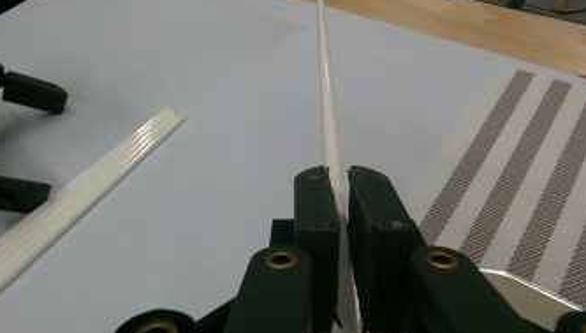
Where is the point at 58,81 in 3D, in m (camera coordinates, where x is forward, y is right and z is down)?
(0.343, -0.205, -0.074)

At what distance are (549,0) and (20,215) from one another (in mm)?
1717

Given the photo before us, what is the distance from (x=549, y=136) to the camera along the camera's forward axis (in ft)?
0.716

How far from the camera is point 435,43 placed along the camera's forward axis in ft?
0.943

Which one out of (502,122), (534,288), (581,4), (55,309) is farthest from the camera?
(581,4)

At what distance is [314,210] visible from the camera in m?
0.082

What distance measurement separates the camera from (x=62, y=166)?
274mm

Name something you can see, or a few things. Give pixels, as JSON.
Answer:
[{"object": "glossy white rod", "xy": [328, 97]}]

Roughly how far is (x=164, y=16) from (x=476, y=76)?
0.958 feet

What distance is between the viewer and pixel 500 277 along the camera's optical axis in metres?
0.157

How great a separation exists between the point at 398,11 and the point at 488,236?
0.247 meters

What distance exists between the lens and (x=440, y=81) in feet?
0.857

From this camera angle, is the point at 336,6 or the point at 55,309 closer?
the point at 55,309

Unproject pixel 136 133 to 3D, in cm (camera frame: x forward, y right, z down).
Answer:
(27.7, -11.1, -2.4)

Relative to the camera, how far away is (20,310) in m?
0.211

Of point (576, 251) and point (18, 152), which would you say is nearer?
point (576, 251)

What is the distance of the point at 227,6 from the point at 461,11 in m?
0.217

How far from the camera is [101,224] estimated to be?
237 mm
